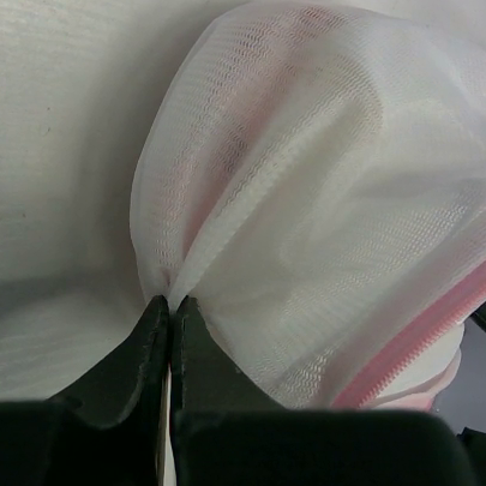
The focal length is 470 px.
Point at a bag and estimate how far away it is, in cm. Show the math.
Location: (346, 181)
Opposite edges: (182, 66), (480, 303)
Size in the image = sqrt((480 - 182)**2 + (303 - 66)**2) = 381 px
True size ~ 11.2 cm
Depth = focal length * true size / size in the image = 470 * 11.2 / 381 = 13.8 cm
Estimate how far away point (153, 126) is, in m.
0.149
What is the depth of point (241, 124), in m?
0.140
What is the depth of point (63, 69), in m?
0.130
